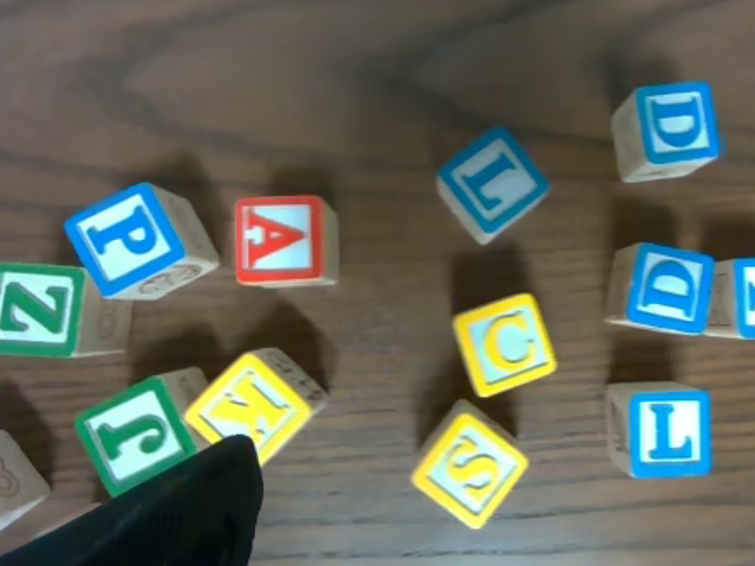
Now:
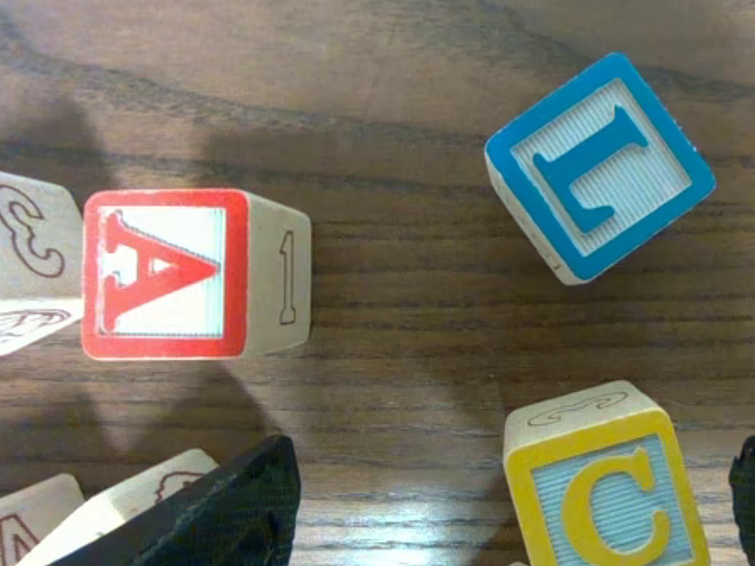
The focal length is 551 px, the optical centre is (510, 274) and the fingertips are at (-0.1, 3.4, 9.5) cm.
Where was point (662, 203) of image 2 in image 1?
[525, 196]
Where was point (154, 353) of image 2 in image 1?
[273, 279]
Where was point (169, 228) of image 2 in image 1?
[280, 216]
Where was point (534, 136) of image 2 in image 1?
[462, 165]
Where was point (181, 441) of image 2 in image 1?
[264, 344]
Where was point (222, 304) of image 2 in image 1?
[309, 252]
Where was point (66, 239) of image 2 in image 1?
[198, 227]
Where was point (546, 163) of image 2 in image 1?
[468, 178]
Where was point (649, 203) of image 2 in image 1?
[518, 196]
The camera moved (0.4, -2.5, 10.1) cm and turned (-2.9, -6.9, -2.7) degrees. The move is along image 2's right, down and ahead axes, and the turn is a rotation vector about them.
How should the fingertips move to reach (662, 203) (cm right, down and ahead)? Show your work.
Match in image 1: (525, 196)
Lens distortion: small
Corrected for the turn = (525, 196) rotated by (2.9, 6.9, 2.7) degrees = (597, 169)
Shift in x = 597 - 662 = -65 px
Pixels from centre = 597 - 510 = 87 px
Depth = (focal length · move right - pixels from centre · move ahead) / shift = (551 · 0.4 - 87 · 10.1) / (-65) = (220.4 - 878.7) / (-65) = -658.3 / (-65) = 10.1 cm
Right of the camera = (x - centre x) · depth / focal length = (662 - 510) · 10.1 / 551 = 2.8 cm
Down from the camera = (y - centre y) · depth / focal length = (203 - 274) · 10.1 / 551 = -1.3 cm
Offset = (right, down, depth) - fingertips = (2.8, -1.3, 10.1) - (-0.1, 3.4, 9.5) = (2.9, -4.7, 0.6) cm
Is that point where the fingertips would close? no
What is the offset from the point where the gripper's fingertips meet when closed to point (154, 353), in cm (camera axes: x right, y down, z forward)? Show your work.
Match in image 1: (273, 279)
Lens distortion: small
Corrected for the turn = (273, 279) rotated by (2.9, 6.9, 2.7) degrees = (349, 242)
Shift in x = 349 - 154 = 195 px
Pixels from centre = 349 - 510 = -161 px
Depth = (focal length · move right - pixels from centre · move ahead) / shift = (551 · 0.4 - (-161) · 10.1) / 195 = (220.4 - (-1626.1)) / 195 = 1846.5 / 195 = 9.5 cm
Right of the camera = (x - centre x) · depth / focal length = (154 - 510) · 9.5 / 551 = -6.1 cm
Down from the camera = (y - centre y) · depth / focal length = (353 - 274) · 9.5 / 551 = 1.4 cm
Offset = (right, down, depth) - fingertips = (-6.1, 1.4, 9.5) - (-0.1, 3.4, 9.5) = (-6.0, -2.0, 0.0) cm
Is that point where the fingertips would close? no
